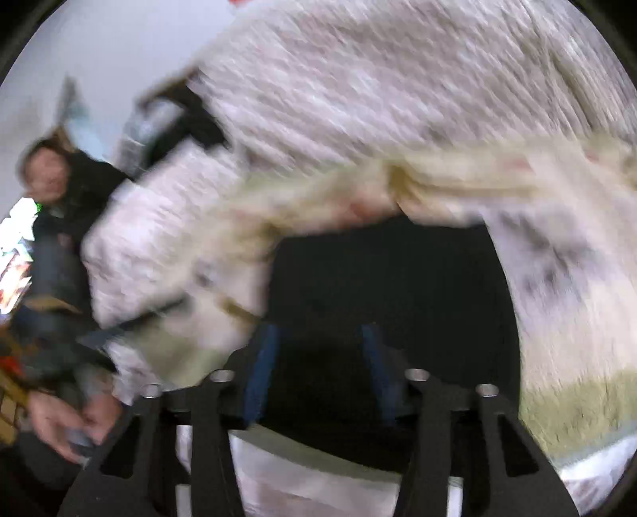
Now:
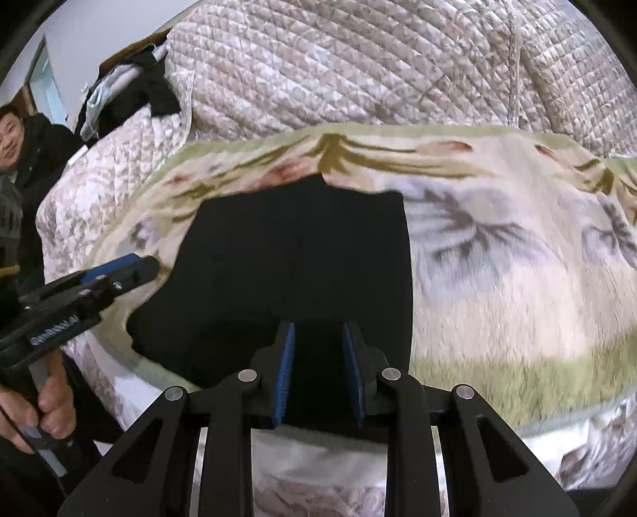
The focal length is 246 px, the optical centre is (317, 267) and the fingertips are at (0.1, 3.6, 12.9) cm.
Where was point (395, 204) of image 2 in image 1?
[484, 235]
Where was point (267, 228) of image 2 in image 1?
[360, 264]
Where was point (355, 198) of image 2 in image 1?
[442, 229]
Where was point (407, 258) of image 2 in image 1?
[506, 290]
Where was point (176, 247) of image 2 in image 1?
[251, 289]
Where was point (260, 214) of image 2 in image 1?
[349, 250]
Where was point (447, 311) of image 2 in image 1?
[542, 339]
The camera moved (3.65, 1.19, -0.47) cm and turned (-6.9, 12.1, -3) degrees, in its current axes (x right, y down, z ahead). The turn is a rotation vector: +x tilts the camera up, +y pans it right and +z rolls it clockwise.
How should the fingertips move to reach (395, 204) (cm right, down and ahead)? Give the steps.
Same point in image 1: (484, 235)
Lens distortion: too large to triangulate
Depth by eye ≈ 19.5 cm
Right of the camera ≈ 6.6 cm
Down from the camera ≈ -5.3 cm
Offset = (right, down, depth) - fingertips = (6.6, -5.3, 19.5) - (0.1, 3.6, 12.9) = (6.5, -8.9, 6.6) cm
Between the fingers? no
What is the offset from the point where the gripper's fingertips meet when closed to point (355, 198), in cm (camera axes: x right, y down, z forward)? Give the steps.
Same point in image 1: (442, 229)
Lens distortion: too large to triangulate
Depth by eye ≈ 20.3 cm
Right of the camera ≈ 3.3 cm
Down from the camera ≈ -5.9 cm
Offset = (right, down, depth) - fingertips = (3.3, -5.9, 20.3) - (0.1, 3.6, 12.9) = (3.2, -9.5, 7.4) cm
Between the fingers? no
